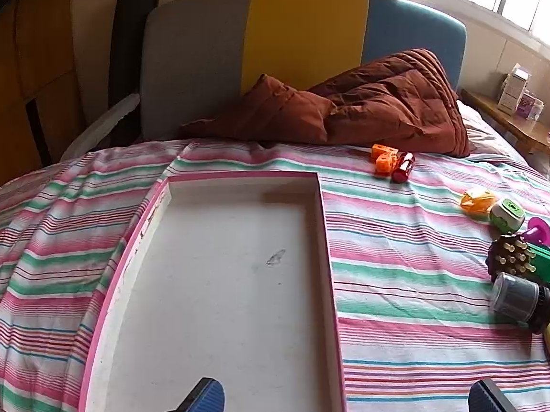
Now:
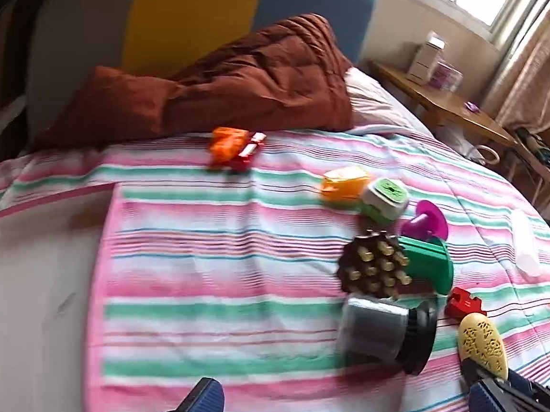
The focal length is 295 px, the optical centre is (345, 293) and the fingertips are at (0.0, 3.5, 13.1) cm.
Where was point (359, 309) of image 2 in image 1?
[510, 281]
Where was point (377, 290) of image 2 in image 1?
[514, 274]
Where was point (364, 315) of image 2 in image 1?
[513, 285]
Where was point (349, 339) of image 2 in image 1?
[502, 302]
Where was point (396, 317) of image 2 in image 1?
[532, 289]
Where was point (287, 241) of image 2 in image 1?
[446, 237]
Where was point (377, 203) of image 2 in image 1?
[505, 216]
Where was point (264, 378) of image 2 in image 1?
[448, 323]
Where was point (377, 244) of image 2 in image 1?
[515, 241]
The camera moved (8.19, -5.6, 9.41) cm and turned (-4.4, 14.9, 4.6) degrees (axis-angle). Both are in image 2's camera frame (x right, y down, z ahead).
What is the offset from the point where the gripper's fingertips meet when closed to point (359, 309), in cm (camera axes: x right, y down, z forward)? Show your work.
Match in image 1: (510, 281)
Lens distortion: too large to triangulate
Depth: about 20.4 cm
Right of the camera = (x - centre x) * depth / focal length = (359 - 345) * 20.4 / 295 = 1.0 cm
Down from the camera = (y - centre y) * depth / focal length = (309 - 293) * 20.4 / 295 = 1.1 cm
From the fingertips = (right, down, depth) - fingertips = (1.0, 1.1, 20.4) - (0.0, 3.5, 13.1) = (1.0, -2.4, 7.3) cm
If I closed now, would that point be between the fingertips? no
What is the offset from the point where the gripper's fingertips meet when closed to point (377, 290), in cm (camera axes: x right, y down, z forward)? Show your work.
Match in image 1: (514, 274)
Lens distortion: too large to triangulate
Depth: about 24.1 cm
Right of the camera = (x - centre x) * depth / focal length = (377 - 345) * 24.1 / 295 = 2.6 cm
Down from the camera = (y - centre y) * depth / focal length = (290 - 293) * 24.1 / 295 = -0.2 cm
From the fingertips = (right, down, depth) - fingertips = (2.6, -0.2, 24.1) - (0.0, 3.5, 13.1) = (2.6, -3.7, 11.0) cm
If I closed now, would that point be between the fingertips? no
